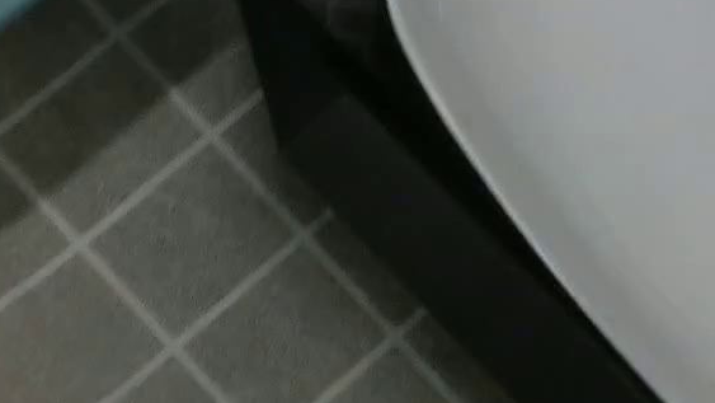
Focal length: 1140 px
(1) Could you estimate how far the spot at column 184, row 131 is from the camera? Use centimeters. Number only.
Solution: 32.3
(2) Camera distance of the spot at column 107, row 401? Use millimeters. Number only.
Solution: 314
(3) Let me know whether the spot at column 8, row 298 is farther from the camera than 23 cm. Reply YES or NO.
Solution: YES.
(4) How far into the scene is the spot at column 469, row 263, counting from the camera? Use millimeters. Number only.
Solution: 296
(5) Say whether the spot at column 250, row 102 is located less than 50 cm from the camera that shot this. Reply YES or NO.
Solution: YES.
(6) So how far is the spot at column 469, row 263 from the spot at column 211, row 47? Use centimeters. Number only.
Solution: 9.6
